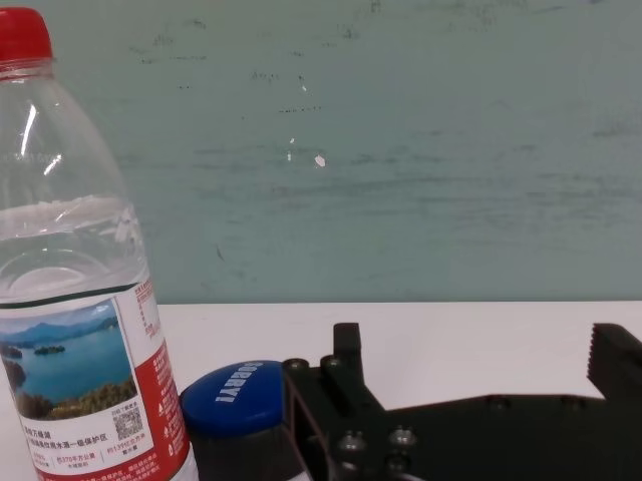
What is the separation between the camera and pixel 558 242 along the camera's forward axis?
465 millimetres

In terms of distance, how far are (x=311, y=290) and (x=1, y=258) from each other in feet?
1.132

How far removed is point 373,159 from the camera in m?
0.483

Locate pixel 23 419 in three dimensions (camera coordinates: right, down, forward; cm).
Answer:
(-11.8, 6.6, 23.7)

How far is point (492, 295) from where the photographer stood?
0.495 meters

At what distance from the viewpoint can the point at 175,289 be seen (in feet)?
1.911

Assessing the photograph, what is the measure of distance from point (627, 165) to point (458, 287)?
0.502 feet

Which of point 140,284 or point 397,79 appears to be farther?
point 397,79

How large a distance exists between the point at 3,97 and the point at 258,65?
0.939ft

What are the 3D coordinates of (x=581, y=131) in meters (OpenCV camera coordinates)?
(0.178, -0.083, 0.434)

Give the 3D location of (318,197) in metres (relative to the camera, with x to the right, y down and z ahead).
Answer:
(-0.010, -0.043, 0.508)

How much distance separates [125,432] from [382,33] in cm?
33.3

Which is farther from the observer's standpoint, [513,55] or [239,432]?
[513,55]

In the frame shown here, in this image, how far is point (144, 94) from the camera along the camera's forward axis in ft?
1.706

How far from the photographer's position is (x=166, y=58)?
50.3cm

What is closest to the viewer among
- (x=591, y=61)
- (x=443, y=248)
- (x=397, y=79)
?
(x=591, y=61)

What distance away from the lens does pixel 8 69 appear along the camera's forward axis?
21.8cm

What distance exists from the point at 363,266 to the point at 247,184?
12.2 centimetres

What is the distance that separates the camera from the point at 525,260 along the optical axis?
0.477 m

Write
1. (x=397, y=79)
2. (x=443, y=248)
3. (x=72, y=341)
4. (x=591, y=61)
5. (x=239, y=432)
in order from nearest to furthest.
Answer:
(x=72, y=341) < (x=239, y=432) < (x=591, y=61) < (x=397, y=79) < (x=443, y=248)

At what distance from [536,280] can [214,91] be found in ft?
0.986

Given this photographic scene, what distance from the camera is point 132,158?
0.545 metres

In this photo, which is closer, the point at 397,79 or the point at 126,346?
the point at 126,346
